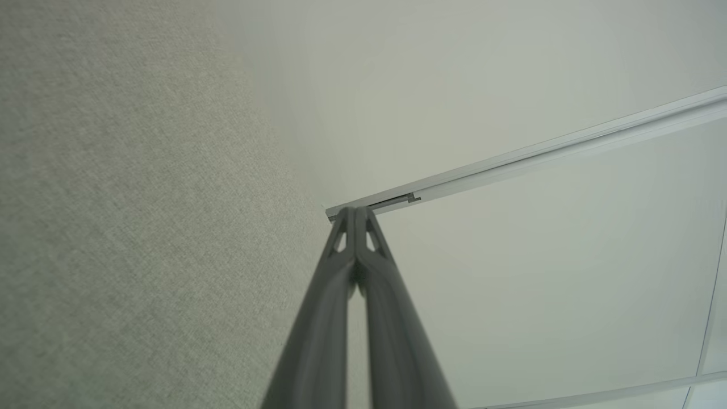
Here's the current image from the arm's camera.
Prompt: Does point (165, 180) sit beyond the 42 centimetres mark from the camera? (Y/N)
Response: N

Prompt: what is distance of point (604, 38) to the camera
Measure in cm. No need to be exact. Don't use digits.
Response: fifty-four centimetres

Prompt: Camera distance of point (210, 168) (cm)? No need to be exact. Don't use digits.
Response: twenty-four centimetres

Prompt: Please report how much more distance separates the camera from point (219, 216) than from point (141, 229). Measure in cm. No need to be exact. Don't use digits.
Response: six centimetres

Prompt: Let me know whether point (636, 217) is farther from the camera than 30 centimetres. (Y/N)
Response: Y

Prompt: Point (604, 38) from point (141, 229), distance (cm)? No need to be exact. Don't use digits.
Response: eighty-one centimetres

